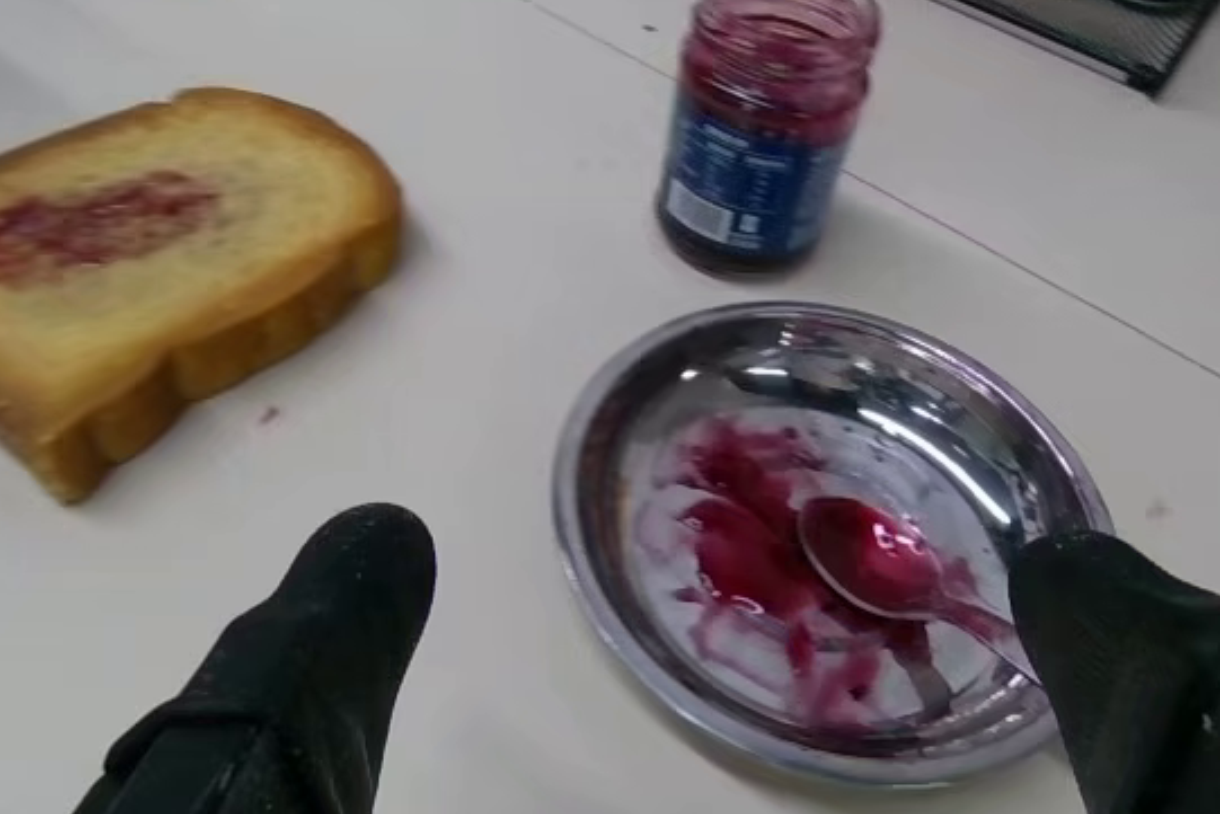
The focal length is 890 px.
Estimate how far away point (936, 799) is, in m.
0.200
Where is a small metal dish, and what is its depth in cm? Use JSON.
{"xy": [927, 438], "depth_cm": 25.4}
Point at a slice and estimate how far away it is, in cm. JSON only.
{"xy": [140, 258], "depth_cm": 24.5}
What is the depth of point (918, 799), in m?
0.200
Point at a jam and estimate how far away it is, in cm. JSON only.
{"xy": [783, 39], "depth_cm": 24.1}
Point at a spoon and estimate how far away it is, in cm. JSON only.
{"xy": [873, 558], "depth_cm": 23.5}
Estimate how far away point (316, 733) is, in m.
0.071
